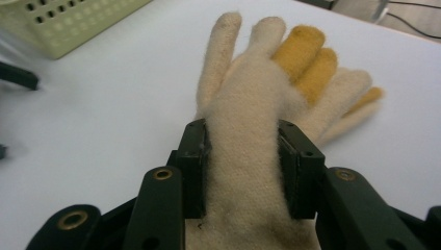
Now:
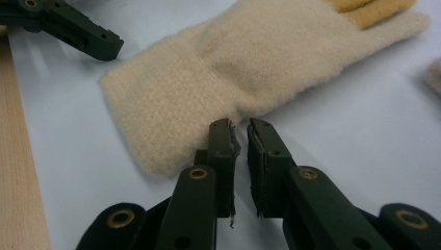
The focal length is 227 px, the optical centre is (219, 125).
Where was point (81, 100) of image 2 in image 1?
out of view
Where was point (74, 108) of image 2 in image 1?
out of view
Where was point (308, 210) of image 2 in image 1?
on the gripper
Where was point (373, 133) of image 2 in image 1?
hidden
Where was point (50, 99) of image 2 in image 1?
out of view
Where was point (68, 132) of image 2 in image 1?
out of view
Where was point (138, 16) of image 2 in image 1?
[21, 118]
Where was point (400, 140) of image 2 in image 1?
hidden
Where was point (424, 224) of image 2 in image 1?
on the gripper
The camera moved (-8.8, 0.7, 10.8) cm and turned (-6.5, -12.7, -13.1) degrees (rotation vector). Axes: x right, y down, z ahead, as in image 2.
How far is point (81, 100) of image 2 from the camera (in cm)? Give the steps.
In image 1: out of view, so can't triangulate
Depth ≈ 14.9 cm
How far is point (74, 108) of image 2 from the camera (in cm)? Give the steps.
In image 1: out of view, so can't triangulate
Depth ≈ 14.7 cm
